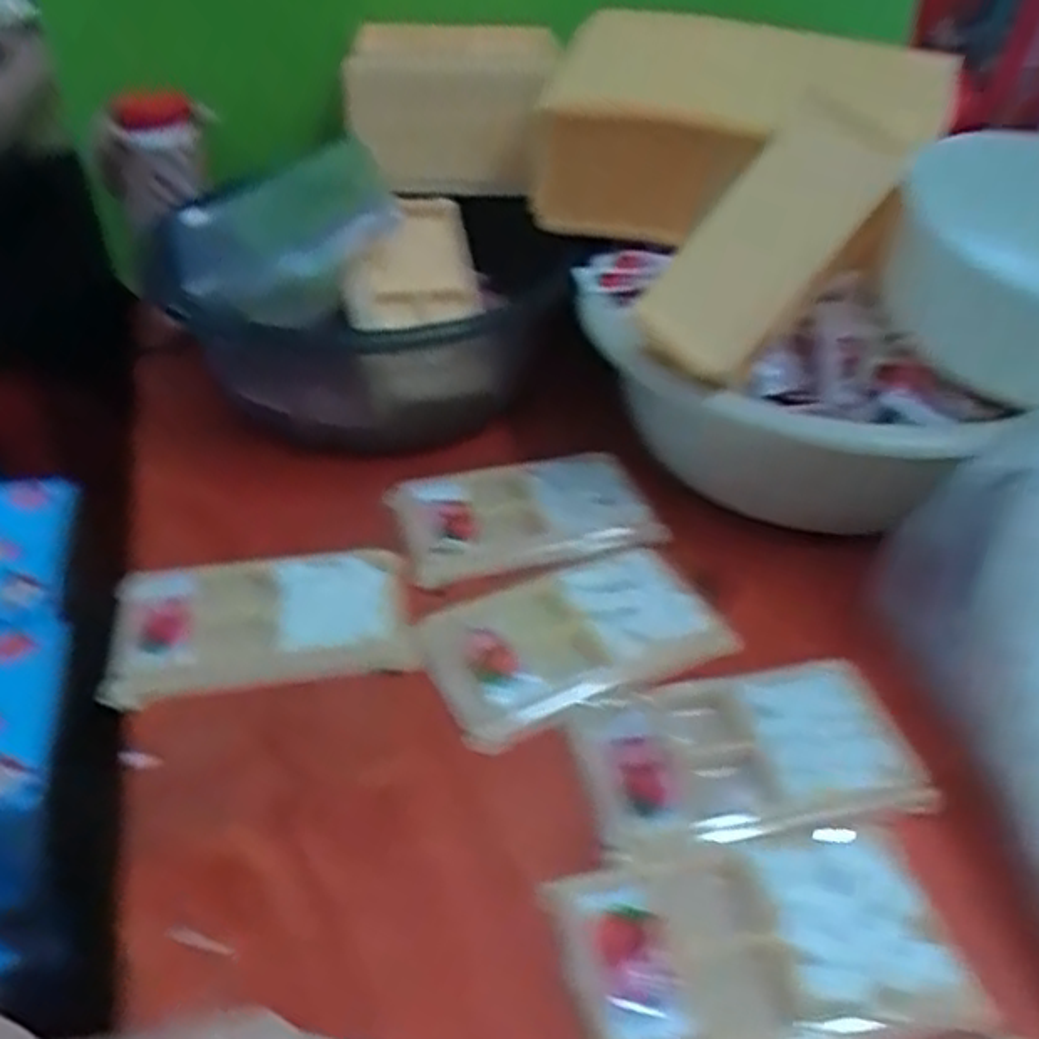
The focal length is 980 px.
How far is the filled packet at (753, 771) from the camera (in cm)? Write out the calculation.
Endpoints: (582, 780), (900, 732)
Physical size ≈ 13.7 cm
Size in the image = √((900 − 582)² + (780 − 732)²) = 322 px
Depth = focal length × physical size / size in the image = 980 × 13.7 / 322 = 41.7 cm
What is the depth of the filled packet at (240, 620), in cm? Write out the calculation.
Endpoints: (110, 646), (406, 601)
Physical size ≈ 14.3 cm
Size in the image = √((406 − 110)² + (646 − 601)²) = 299 px
Depth = focal length × physical size / size in the image = 980 × 14.3 / 299 = 46.9 cm
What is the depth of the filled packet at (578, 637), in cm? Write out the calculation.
Endpoints: (437, 691), (692, 586)
Physical size ≈ 13.0 cm
Size in the image = √((692 − 437)² + (691 − 586)²) = 276 px
Depth = focal length × physical size / size in the image = 980 × 13.0 / 276 = 46.2 cm
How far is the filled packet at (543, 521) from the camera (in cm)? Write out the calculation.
Endpoints: (401, 539), (639, 490)
Physical size ≈ 13.3 cm
Size in the image = √((639 − 401)² + (539 − 490)²) = 243 px
Depth = focal length × physical size / size in the image = 980 × 13.3 / 243 = 53.6 cm
